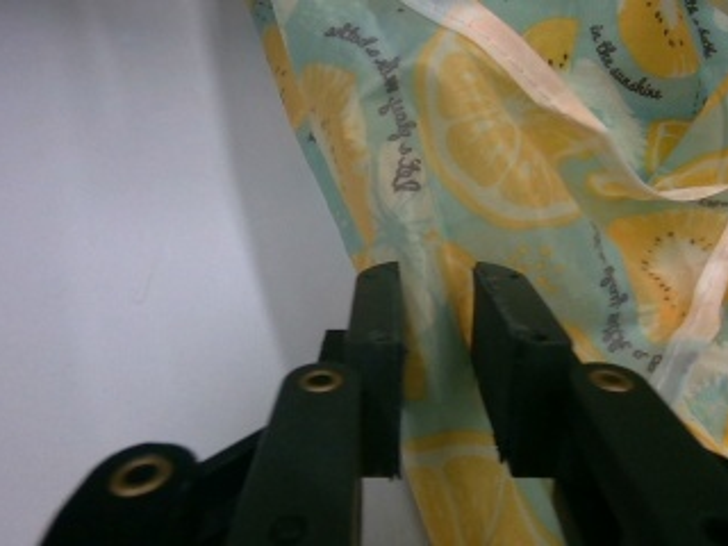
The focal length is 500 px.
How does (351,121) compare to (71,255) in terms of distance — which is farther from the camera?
(71,255)

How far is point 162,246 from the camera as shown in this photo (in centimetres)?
14.6

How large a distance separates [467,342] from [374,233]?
3.1 centimetres

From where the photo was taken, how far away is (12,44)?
0.170m

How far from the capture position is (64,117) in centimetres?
16.1

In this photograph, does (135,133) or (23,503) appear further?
(135,133)

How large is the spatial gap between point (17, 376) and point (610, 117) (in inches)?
7.75

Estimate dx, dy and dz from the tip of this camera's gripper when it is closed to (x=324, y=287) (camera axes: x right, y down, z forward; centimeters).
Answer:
(-2.7, -0.2, 3.4)

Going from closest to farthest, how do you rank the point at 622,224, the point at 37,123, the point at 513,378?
the point at 513,378 → the point at 622,224 → the point at 37,123

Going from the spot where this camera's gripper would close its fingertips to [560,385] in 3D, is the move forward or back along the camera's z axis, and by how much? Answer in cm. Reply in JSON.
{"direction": "back", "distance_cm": 4.1}

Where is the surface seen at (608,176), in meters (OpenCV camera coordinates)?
(0.071, -0.028, 0.138)

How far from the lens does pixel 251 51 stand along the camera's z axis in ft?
0.598

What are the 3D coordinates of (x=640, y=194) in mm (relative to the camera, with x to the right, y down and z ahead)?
(81, -23, 139)

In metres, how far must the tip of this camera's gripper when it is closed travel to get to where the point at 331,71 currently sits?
0.062

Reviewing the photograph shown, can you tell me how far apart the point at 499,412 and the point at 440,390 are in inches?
0.73

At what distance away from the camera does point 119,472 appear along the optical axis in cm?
6.1

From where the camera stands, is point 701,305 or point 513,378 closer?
point 513,378

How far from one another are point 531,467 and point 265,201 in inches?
4.45

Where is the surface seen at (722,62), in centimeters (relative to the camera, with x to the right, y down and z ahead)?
(13.0, -7.7, 17.0)

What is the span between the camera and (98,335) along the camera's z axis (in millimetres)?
133

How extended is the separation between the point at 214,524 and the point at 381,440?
0.98 inches

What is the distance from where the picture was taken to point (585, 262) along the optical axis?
0.376 ft

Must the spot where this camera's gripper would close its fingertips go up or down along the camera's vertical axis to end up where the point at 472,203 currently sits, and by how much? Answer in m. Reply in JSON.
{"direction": "up", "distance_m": 0.022}

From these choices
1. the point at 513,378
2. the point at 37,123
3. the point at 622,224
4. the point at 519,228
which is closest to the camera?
the point at 513,378

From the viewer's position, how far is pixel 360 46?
11.9cm

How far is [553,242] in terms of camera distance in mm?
111

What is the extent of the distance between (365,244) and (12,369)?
9.4 cm
